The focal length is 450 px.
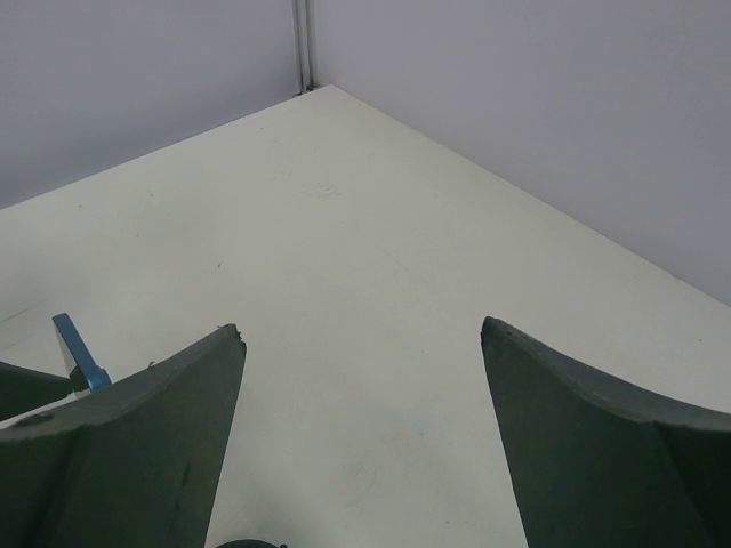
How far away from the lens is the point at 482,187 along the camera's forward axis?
680 millimetres

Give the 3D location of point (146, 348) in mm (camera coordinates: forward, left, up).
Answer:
(474, 235, -74)

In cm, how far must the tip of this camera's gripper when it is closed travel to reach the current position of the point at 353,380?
31.9

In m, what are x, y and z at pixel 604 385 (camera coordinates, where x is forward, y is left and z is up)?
(0.089, -0.048, -0.021)

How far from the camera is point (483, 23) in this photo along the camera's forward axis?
23.37 inches

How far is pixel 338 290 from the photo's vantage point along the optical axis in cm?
53.7

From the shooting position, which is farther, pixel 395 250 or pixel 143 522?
pixel 395 250

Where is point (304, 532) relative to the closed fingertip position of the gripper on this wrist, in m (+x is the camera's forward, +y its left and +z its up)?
(0.214, 0.050, -0.190)

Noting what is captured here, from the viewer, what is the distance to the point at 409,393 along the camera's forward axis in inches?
17.72

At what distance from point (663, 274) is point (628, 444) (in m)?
0.612

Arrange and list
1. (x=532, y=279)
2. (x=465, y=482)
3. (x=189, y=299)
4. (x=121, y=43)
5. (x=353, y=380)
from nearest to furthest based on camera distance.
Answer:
1. (x=465, y=482)
2. (x=353, y=380)
3. (x=189, y=299)
4. (x=532, y=279)
5. (x=121, y=43)

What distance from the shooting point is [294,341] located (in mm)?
487

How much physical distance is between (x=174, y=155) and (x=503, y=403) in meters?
0.721

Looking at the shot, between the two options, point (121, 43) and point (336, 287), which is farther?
point (121, 43)

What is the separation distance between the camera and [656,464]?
0.061 meters

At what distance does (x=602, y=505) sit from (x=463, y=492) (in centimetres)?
34.9

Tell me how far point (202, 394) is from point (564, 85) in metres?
0.597

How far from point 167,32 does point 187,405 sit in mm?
786

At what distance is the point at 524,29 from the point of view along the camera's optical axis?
1.832 ft

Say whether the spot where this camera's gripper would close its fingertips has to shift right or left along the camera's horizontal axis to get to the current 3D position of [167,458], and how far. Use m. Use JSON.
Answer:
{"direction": "left", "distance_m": 0.040}

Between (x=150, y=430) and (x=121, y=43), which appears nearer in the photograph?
(x=150, y=430)

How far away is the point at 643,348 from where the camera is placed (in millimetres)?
494

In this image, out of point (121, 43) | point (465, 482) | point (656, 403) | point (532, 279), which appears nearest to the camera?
point (656, 403)

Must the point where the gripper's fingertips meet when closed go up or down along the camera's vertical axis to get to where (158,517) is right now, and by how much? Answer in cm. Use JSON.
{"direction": "down", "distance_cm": 3.0}

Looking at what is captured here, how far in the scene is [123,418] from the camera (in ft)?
0.253

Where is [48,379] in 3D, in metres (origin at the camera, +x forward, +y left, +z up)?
(0.293, 0.211, -0.066)

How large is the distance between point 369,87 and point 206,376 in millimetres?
801
